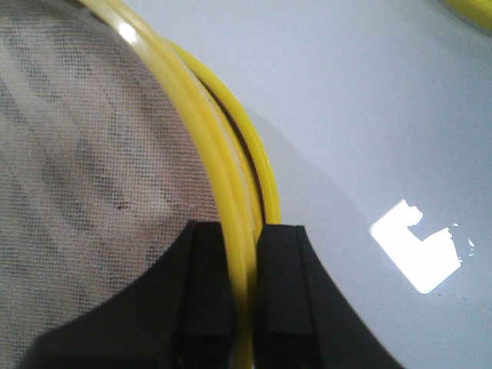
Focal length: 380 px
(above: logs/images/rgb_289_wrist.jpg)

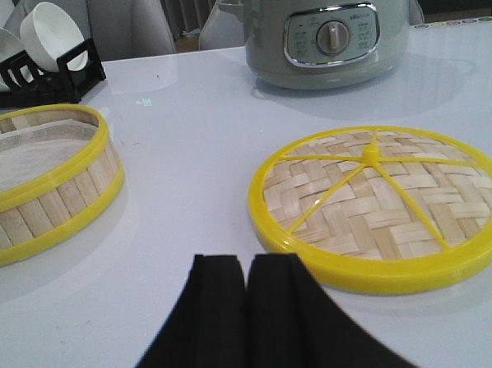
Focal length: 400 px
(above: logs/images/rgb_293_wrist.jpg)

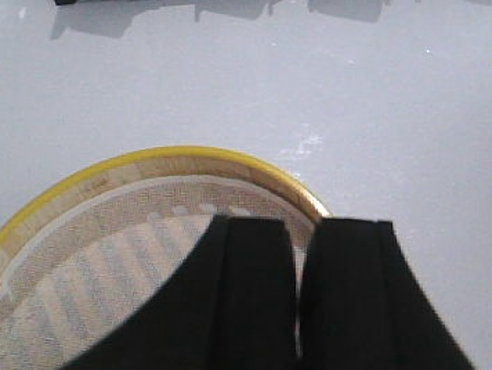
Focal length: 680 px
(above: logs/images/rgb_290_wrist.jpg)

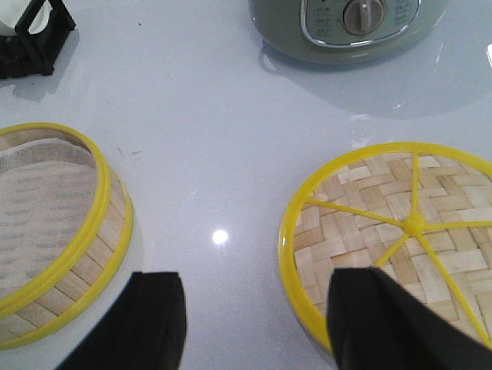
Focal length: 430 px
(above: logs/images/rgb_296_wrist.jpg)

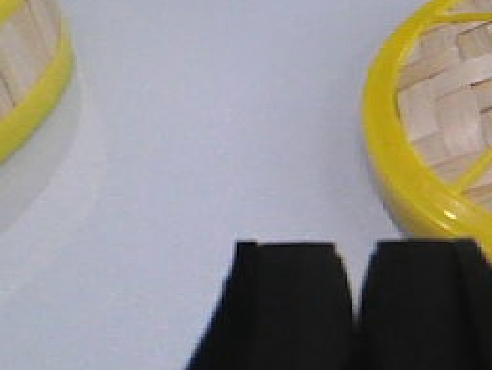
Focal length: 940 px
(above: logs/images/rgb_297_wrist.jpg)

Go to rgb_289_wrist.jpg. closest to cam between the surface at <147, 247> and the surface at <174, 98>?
The surface at <174, 98>.
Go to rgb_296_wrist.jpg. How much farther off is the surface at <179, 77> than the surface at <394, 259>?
Around 23.8 cm.
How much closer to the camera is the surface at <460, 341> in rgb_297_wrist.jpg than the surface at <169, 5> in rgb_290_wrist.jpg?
47.3 cm.
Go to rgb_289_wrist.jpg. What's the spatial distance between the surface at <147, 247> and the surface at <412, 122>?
Around 17.9 cm.
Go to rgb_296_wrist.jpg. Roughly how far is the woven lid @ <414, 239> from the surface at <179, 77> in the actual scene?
Around 37.2 cm.
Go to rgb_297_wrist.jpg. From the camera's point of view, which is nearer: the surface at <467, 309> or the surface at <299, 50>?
The surface at <467, 309>.
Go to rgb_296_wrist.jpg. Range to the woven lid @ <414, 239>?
Around 34.0 cm.
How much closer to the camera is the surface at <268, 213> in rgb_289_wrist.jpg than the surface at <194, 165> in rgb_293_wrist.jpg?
31.0 cm.
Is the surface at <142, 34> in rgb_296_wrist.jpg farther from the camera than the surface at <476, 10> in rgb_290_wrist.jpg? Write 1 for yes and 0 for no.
1
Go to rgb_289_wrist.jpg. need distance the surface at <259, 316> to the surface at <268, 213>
Around 8.3 cm.
